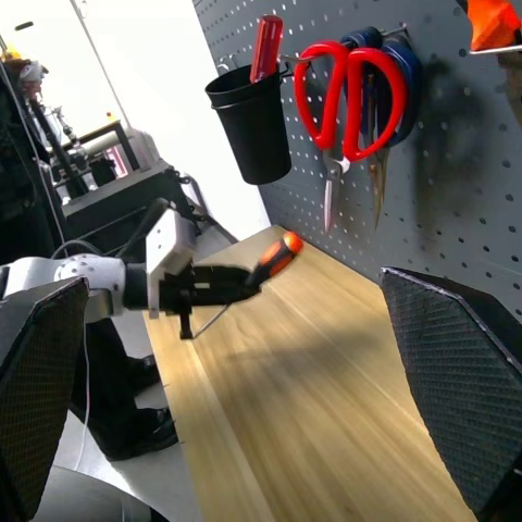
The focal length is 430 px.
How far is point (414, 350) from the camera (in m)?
0.088
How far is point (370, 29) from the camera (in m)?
0.303
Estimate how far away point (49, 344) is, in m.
0.077
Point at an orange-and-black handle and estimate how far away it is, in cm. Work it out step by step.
Location: (281, 255)
Edge pixels: (249, 285), (298, 236)
Apparent size = sqrt((298 - 249)^2 + (285 - 236)^2) = 69 px
True size ≈ 7.4 cm
Depth = focal length * true size / apparent size = 430 * 7.4 / 69 = 46.1 cm
